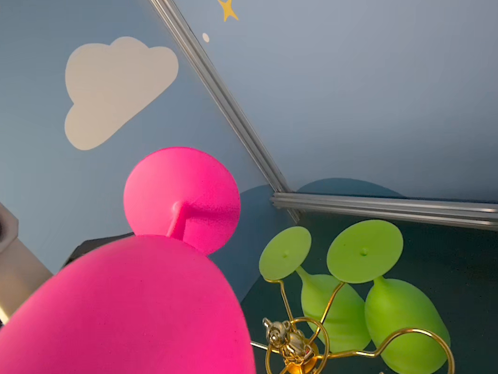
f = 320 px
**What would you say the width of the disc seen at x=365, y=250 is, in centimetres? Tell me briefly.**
From the image, the width of the disc seen at x=365, y=250 is estimated at 7.5 cm.

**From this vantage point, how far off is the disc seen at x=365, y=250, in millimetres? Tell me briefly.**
From where the picture was taken, the disc seen at x=365, y=250 is about 317 mm away.

